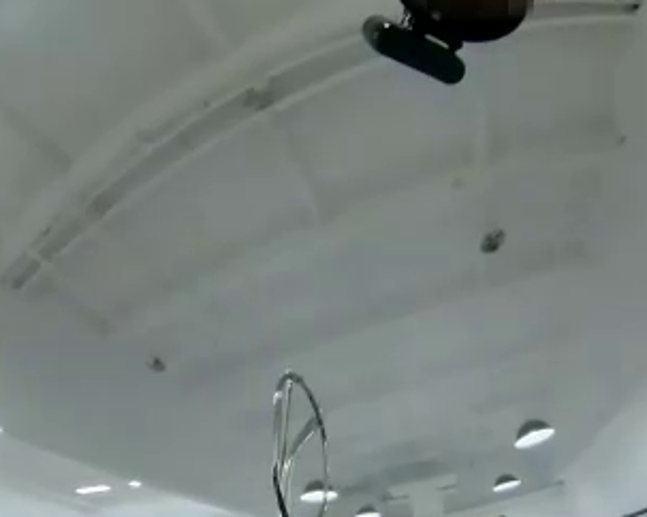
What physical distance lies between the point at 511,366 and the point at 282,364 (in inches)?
117.36

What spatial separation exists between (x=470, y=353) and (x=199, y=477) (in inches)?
149.64

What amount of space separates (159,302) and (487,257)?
3.143 metres

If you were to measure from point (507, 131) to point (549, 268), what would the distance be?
1551 mm

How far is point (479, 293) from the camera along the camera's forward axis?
3251 mm

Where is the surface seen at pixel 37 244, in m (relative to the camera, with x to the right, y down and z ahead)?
(-2.314, -0.296, 2.175)

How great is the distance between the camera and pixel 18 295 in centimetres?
230.3

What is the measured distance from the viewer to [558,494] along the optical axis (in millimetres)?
4898

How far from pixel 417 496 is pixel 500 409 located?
7.678ft

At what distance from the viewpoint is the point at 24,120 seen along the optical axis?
68.22 inches

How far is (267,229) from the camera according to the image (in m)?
2.648

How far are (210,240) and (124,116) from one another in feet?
3.664

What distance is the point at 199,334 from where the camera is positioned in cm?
317.9

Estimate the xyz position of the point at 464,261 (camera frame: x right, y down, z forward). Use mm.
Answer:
(1312, -18, 3031)

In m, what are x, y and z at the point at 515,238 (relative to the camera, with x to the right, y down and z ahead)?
(1.754, -0.270, 2.912)

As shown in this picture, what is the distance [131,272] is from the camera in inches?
104.24

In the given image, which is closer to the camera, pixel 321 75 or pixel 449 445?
pixel 321 75

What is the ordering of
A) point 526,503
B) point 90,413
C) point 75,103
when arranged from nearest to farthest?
1. point 75,103
2. point 90,413
3. point 526,503

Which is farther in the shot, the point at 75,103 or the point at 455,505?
the point at 455,505

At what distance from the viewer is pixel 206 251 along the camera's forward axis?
267.0 cm

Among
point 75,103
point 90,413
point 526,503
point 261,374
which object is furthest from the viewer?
point 526,503

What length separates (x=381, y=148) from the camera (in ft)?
7.875

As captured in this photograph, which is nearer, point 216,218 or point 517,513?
point 216,218
